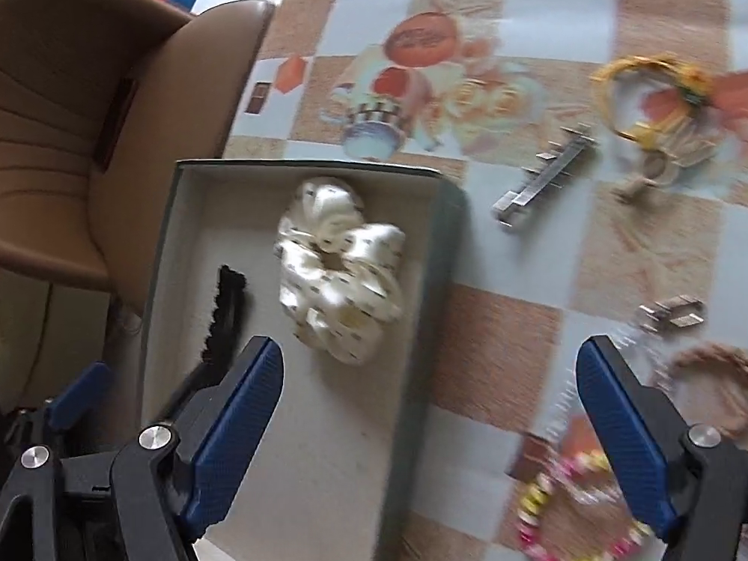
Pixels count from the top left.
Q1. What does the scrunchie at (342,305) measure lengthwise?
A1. approximately 9.0 cm

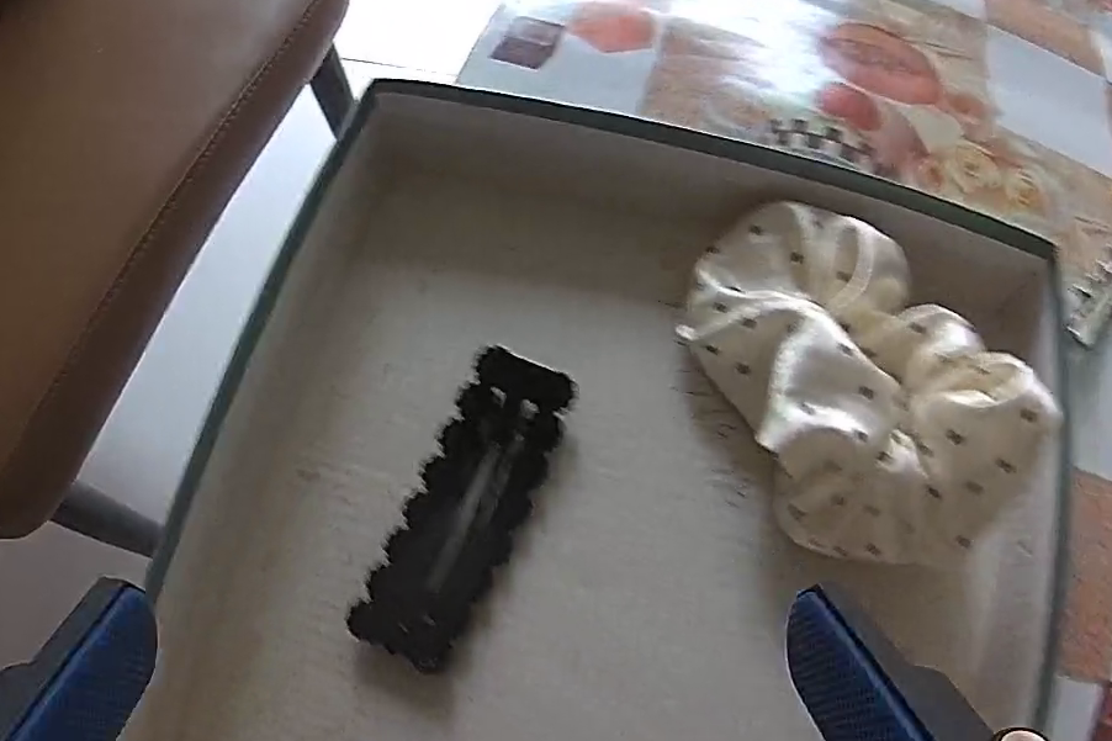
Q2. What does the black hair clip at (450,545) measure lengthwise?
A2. approximately 7.9 cm

